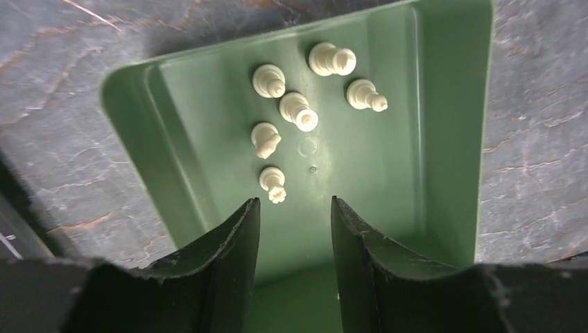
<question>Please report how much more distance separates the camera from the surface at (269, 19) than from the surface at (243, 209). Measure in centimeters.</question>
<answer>5.2 centimeters</answer>
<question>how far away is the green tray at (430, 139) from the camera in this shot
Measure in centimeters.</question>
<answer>22.3 centimeters</answer>
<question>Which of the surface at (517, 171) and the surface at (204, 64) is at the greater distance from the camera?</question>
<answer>the surface at (517, 171)</answer>
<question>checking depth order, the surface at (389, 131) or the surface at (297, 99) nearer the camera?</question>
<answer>the surface at (297, 99)</answer>
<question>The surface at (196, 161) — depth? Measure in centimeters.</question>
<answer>19.7 centimeters</answer>
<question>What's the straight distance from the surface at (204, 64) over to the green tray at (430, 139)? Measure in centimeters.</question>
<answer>16.6 centimeters</answer>
